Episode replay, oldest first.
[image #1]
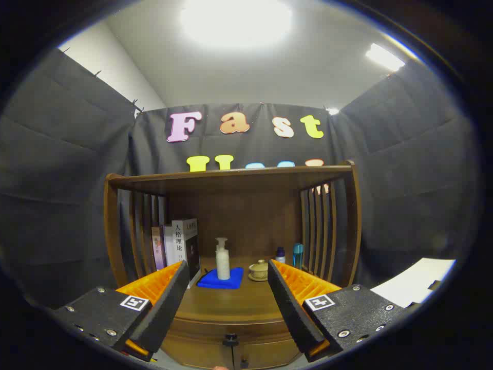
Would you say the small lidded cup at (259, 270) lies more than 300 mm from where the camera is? yes
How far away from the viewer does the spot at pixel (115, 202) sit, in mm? roughly 303 mm
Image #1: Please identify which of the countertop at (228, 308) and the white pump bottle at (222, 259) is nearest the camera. the countertop
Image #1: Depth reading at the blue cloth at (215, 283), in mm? roughly 442 mm
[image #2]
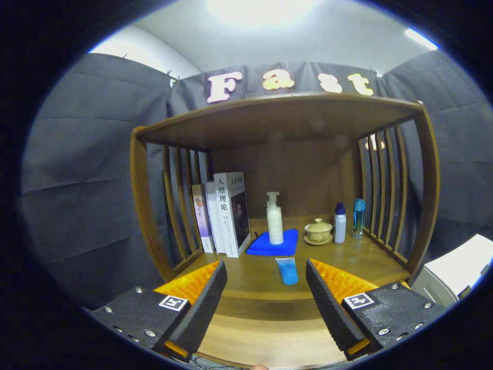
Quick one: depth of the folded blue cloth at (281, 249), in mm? roughly 418 mm
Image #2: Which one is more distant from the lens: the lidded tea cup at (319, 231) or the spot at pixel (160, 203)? the spot at pixel (160, 203)
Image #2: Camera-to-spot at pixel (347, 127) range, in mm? roughly 321 mm
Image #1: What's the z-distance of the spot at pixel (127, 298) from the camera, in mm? roughly 53 mm
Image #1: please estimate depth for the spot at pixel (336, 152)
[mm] roughly 1147 mm
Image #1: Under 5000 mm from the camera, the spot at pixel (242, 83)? yes
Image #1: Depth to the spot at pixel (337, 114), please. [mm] roughly 1198 mm
